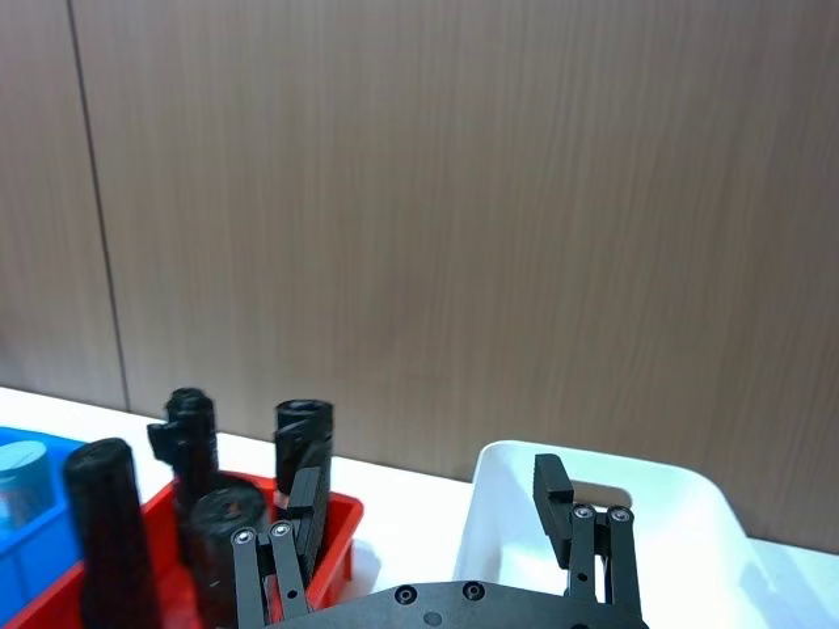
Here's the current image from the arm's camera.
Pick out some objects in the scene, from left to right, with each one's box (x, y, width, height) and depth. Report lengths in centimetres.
blue plastic bin: [0, 427, 81, 199], 39.5 cm
red plastic bin: [7, 474, 356, 155], 33.9 cm
black bottle: [63, 439, 100, 190], 32.1 cm
black bottle: [147, 388, 72, 177], 40.8 cm
black bottle: [189, 476, 80, 153], 29.1 cm
black bottle: [274, 400, 59, 116], 38.7 cm
white plastic bin: [455, 442, 315, 187], 39.9 cm

